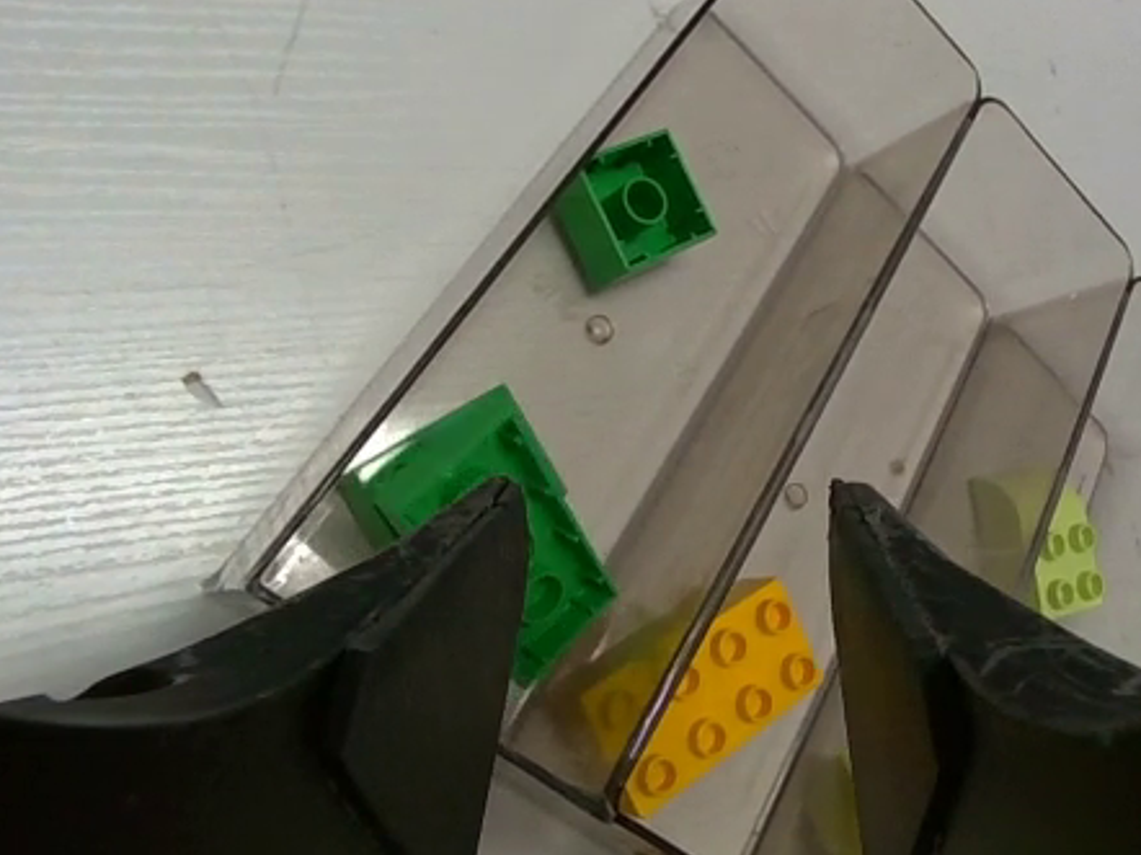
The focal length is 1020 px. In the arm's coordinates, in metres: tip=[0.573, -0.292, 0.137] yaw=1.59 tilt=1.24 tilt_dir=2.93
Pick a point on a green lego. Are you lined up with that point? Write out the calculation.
Green lego: pixel (631, 210)
Going straight down, the gripper lands at: (419, 572)
Offset right in the picture: about 0.038 m
Offset up in the picture: about 0.092 m
Picture right, in the arm's axes = (cos(yaw), sin(yaw)) = (cos(1.59), sin(1.59)) = (-0.019, 1.000)
Picture up, in the arm's axes = (-sin(yaw), cos(yaw)) = (-1.000, -0.019)
Move = offset right * picture right + offset up * picture up = 0.038 * (-0.019, 1.000) + 0.092 * (-1.000, -0.019) = (-0.093, 0.036) m
New position = tip + move = (0.573, -0.292) + (-0.093, 0.036) = (0.480, -0.256) m
Length of the move = sqrt((-0.093)^2 + 0.036^2) = 0.100 m
Lined up (within 0.02 m)? 0.100 >= 0.02, so no
